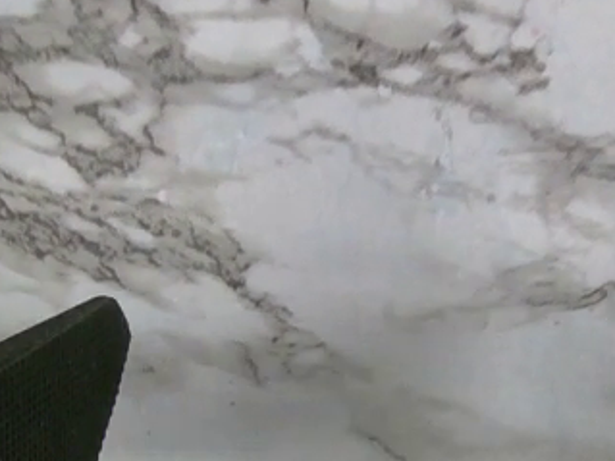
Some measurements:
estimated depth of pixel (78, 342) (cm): 13
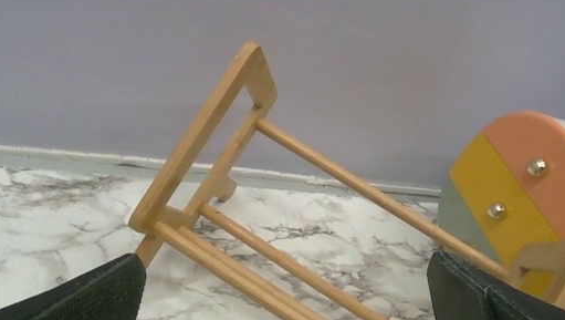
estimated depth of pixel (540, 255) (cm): 45
